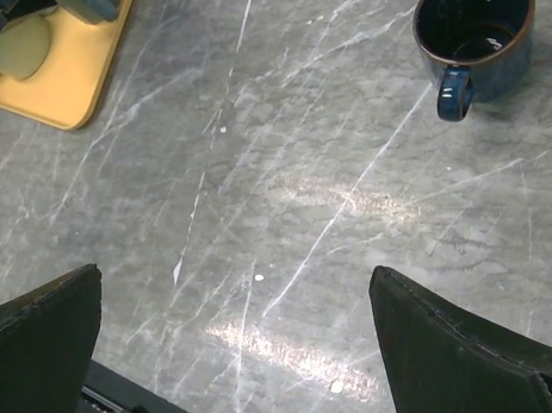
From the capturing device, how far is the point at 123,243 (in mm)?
472

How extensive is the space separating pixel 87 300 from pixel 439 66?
9.47 inches

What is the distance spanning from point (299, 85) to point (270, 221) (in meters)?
0.121

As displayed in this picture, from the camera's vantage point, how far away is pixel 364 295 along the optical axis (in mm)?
355

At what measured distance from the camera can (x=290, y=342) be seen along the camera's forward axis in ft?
1.228

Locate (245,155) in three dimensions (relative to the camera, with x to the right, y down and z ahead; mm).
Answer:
(-28, -46, 423)

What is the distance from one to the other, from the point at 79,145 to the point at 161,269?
192mm

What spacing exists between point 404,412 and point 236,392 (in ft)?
0.977

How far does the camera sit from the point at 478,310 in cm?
31.9

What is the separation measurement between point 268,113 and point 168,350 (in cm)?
23.5

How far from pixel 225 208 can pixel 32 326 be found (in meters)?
0.324

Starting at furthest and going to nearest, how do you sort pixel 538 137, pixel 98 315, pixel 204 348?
pixel 204 348 → pixel 538 137 → pixel 98 315

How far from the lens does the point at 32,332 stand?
10.0 cm

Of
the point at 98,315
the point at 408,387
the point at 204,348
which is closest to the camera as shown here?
the point at 408,387

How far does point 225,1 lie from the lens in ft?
1.517

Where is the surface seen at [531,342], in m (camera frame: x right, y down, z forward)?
(0.047, 0.025, 0.088)

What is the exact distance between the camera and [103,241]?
0.485 metres

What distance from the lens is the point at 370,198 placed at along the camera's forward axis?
0.366m

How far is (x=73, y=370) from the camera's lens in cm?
12.2

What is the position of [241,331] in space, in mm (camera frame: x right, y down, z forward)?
(-30, 107, 396)

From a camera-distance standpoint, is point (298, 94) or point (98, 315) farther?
point (298, 94)

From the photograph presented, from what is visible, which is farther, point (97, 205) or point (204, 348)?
point (97, 205)
